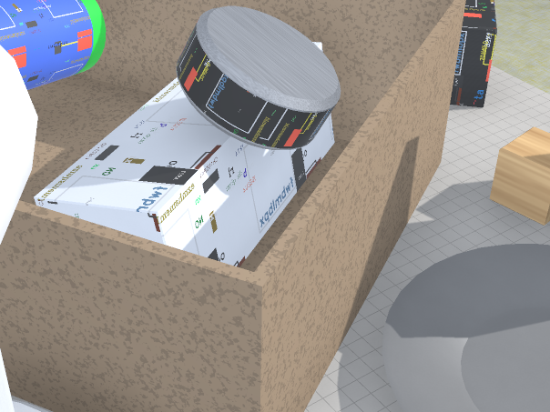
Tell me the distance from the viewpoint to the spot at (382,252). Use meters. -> Approximately 0.498 metres.
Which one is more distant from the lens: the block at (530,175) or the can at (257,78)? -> The block.
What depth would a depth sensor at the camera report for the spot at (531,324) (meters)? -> Approximately 0.468 metres.
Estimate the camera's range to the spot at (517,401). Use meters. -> Approximately 0.423 metres.
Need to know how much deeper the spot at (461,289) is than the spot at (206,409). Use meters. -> Approximately 0.113 metres.
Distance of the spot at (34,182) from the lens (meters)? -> Approximately 0.570 metres.
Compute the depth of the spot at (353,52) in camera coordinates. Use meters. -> Approximately 0.581 metres.
